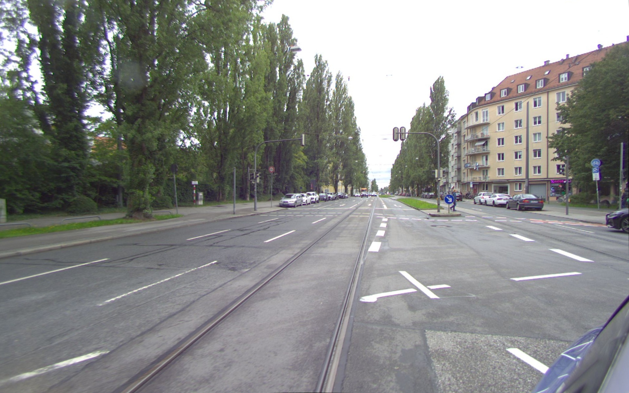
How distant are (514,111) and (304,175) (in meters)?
42.8

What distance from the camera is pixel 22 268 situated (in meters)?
6.95

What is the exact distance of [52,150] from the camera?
1899cm

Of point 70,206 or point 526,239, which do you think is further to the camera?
point 70,206

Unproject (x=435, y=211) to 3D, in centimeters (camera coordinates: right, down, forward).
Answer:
(834, 120, 2160)

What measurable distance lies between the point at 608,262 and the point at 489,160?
61560 mm

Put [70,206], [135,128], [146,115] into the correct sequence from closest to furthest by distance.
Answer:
1. [135,128]
2. [146,115]
3. [70,206]

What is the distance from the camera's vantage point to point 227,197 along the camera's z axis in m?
38.4

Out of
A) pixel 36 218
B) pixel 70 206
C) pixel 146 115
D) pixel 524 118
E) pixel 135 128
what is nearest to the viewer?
pixel 135 128

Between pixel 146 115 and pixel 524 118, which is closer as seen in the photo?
pixel 146 115

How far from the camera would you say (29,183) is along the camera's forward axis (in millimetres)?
17491

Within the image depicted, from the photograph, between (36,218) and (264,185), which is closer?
(36,218)

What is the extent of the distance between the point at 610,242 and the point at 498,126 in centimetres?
5977

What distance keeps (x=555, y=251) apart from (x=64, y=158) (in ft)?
78.1

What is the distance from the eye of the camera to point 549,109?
53606mm

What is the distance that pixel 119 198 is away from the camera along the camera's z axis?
23.6 meters

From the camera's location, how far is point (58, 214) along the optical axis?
62.1 ft

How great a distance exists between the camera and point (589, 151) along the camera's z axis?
26894mm

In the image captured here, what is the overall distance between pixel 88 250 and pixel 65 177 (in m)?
13.3

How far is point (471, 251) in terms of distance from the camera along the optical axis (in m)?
7.92

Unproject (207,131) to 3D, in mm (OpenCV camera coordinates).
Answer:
(-11089, -6389, 34976)

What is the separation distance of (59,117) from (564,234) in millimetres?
25096

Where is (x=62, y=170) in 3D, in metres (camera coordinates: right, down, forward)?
(-14.17, -1.20, 18.61)
